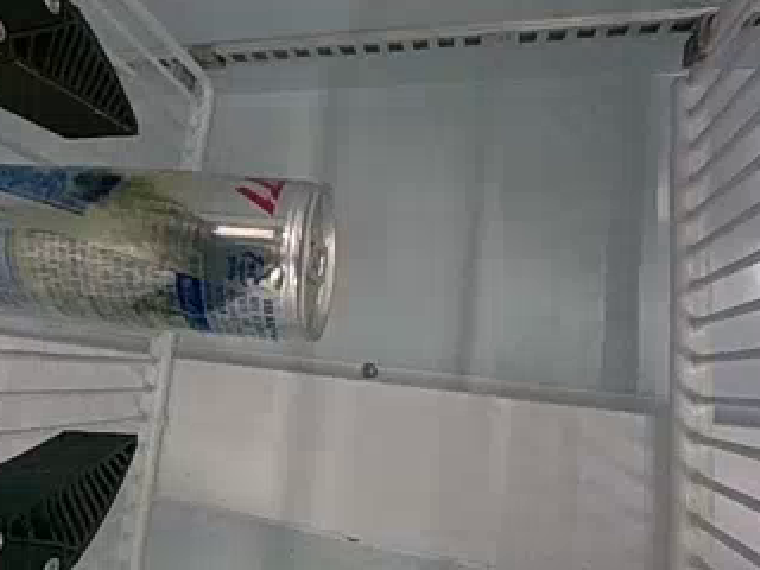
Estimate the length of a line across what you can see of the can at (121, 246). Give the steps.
Actual size ≈ 4.7 cm
Opposite edges: (117, 321), (127, 169)
Size in pixels = √((127 - 117)² + (321 - 169)²) = 152 px
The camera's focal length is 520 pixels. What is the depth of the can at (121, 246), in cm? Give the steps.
Depth = focal length · actual size / size in pixels = 520 · 4.7 / 152 = 16.1 cm
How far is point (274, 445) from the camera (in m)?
0.297
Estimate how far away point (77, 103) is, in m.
0.140
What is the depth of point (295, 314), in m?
0.150
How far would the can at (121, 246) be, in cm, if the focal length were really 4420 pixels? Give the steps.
Depth = focal length · actual size / size in pixels = 4420 · 4.7 / 152 = 136.7 cm
